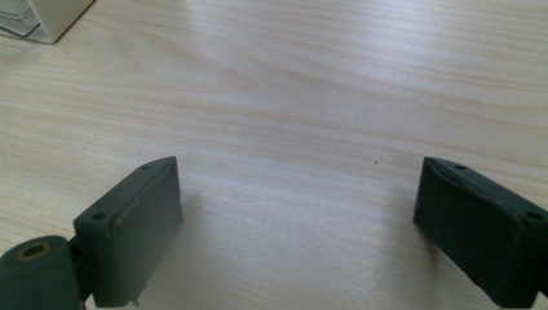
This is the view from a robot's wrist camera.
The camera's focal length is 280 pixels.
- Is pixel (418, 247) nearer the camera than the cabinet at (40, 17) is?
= Yep.
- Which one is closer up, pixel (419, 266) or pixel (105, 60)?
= pixel (419, 266)
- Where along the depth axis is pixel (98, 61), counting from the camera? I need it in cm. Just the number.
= 13.3
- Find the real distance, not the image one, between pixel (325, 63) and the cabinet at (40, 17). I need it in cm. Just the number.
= 13.4
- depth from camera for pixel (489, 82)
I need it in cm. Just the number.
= 13.0
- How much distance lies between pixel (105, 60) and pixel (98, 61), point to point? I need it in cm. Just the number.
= 0.3
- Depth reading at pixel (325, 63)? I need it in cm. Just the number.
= 13.5
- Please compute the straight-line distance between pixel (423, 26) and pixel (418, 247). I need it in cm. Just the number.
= 11.9
